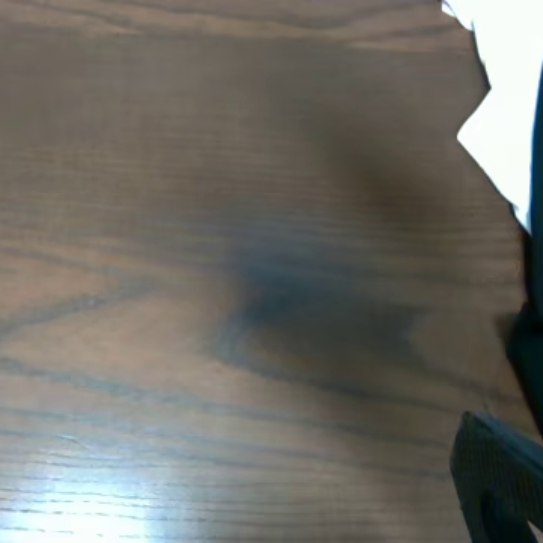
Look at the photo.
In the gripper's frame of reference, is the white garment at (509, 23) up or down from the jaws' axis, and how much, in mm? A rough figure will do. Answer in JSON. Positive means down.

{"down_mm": -86}

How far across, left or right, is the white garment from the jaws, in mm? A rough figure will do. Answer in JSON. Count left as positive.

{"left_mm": -191}

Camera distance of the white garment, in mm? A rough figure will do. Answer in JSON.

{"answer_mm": 314}

